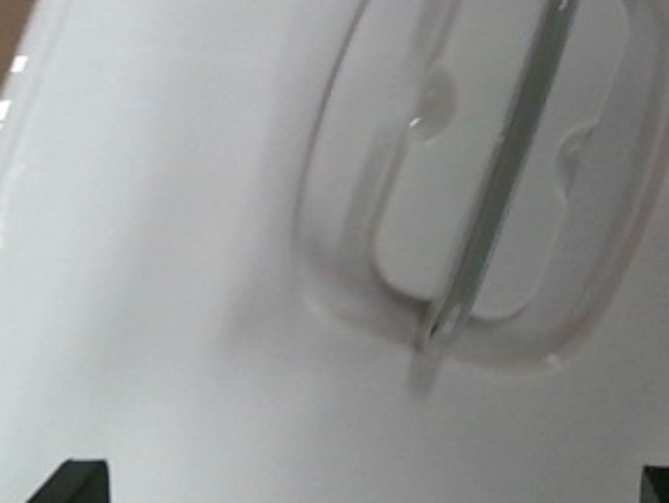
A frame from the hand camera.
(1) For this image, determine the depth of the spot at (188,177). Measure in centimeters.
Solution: That's 23.6 centimeters.
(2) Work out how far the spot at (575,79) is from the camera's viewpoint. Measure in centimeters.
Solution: That's 24.4 centimeters.
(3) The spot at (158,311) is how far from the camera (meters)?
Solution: The depth is 0.240 meters.
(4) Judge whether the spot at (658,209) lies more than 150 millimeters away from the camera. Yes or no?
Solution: Yes.
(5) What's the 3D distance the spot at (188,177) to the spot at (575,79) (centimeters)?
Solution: Approximately 10.9 centimeters.
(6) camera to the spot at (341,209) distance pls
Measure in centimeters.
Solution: It's about 24.4 centimeters away.
